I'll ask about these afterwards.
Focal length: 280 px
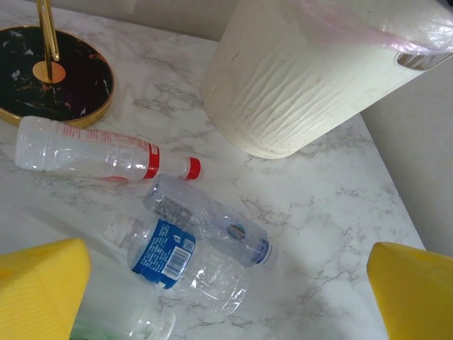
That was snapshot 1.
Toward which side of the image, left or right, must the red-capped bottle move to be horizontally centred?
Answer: right
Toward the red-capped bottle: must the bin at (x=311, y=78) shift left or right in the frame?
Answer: left
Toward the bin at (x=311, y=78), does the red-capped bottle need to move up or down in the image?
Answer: up
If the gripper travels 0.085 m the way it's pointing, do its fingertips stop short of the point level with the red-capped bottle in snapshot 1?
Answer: yep
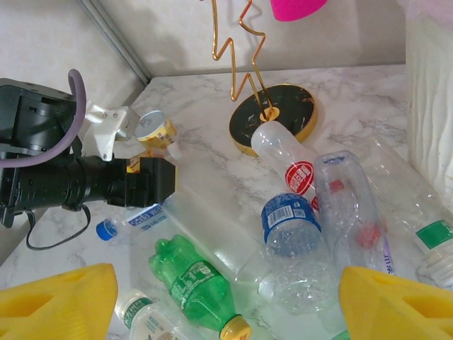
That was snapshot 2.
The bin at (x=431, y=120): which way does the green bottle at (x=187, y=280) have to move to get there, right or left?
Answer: right
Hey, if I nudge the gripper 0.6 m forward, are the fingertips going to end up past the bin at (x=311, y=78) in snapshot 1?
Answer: yep
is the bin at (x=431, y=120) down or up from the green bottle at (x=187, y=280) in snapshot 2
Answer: up
